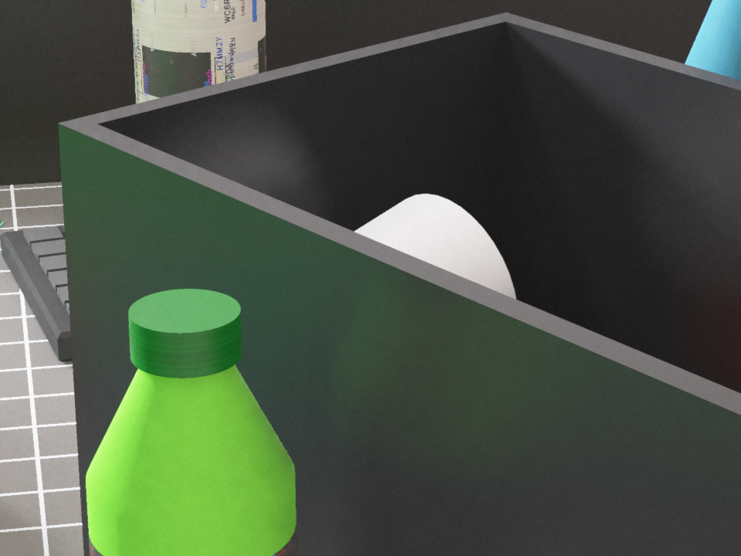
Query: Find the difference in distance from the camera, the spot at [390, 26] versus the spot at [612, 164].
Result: Approximately 0.484 m.
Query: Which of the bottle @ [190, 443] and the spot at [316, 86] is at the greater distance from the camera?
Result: The spot at [316, 86].
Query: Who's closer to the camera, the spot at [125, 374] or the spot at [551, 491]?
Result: The spot at [551, 491].
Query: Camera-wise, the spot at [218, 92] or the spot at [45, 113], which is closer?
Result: The spot at [218, 92].
